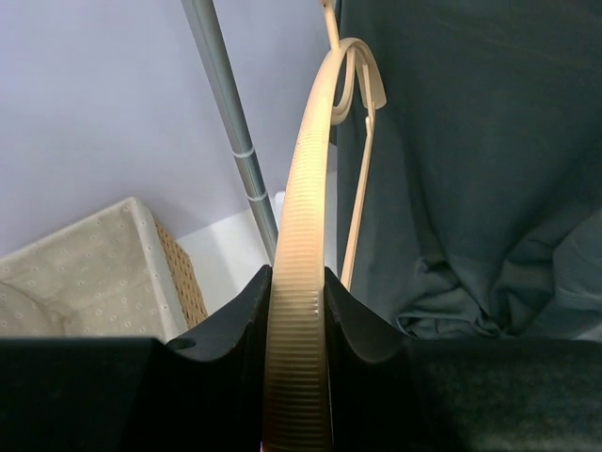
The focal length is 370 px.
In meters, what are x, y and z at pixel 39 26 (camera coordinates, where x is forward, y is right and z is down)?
(0.375, -0.272, -0.209)

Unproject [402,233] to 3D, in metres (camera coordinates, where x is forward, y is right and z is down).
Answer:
(0.533, 0.145, 0.005)

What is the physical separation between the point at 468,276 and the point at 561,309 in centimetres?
12.8

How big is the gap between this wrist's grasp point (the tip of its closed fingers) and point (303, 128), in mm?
63

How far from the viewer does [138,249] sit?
1.986 ft

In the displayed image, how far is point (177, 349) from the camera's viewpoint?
68mm

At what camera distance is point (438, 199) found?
0.440 m

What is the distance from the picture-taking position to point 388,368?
4.4 cm

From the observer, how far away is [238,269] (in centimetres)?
64.7

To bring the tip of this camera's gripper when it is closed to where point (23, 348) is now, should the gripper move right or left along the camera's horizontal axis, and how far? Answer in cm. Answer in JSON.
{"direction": "left", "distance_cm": 2.4}

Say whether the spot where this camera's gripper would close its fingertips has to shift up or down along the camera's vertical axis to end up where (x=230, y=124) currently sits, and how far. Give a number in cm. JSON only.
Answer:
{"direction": "up", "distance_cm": 10.9}

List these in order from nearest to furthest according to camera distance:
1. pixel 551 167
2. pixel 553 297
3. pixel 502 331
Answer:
pixel 551 167 < pixel 553 297 < pixel 502 331

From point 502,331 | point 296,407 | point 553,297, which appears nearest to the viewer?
point 296,407

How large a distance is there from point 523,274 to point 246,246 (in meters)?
0.439

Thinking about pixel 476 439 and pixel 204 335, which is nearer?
pixel 476 439

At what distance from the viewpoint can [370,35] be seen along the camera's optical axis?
353 mm

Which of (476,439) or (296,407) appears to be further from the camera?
(296,407)

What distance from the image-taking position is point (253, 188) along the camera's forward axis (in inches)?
15.15

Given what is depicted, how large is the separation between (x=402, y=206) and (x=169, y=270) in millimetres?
343

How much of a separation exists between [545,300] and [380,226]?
0.215m

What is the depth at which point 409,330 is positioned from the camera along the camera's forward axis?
51.6 cm

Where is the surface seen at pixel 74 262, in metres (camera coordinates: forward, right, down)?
(0.566, -0.355, 0.051)

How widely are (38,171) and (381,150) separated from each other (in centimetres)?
45.6

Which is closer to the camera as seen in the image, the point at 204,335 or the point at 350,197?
the point at 204,335

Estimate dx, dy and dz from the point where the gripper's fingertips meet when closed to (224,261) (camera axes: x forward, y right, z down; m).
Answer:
(0.512, -0.139, 0.038)

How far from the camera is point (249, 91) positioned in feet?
1.725

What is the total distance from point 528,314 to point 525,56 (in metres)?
0.275
